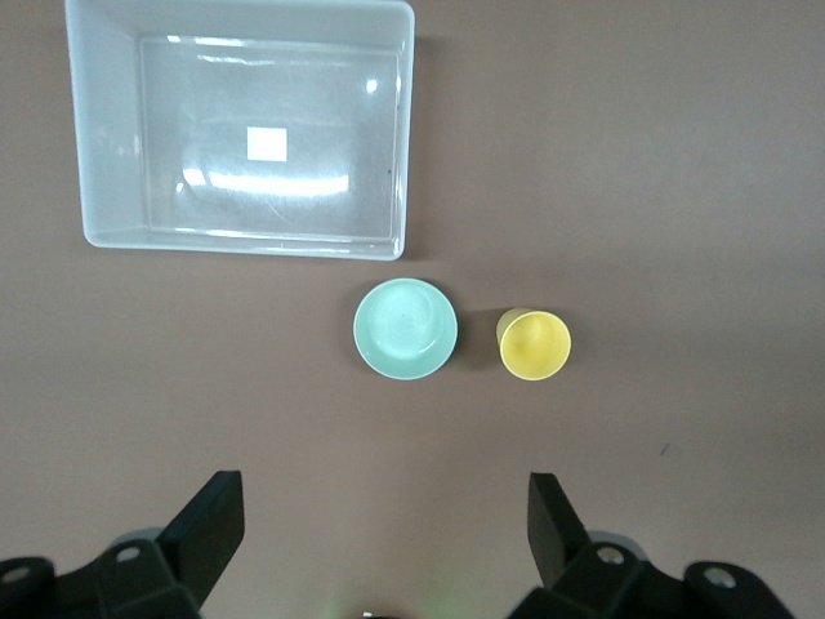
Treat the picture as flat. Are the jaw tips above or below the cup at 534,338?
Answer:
Below.
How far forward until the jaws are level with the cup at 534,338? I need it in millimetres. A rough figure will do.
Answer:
412
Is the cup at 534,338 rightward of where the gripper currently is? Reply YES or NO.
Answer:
YES.
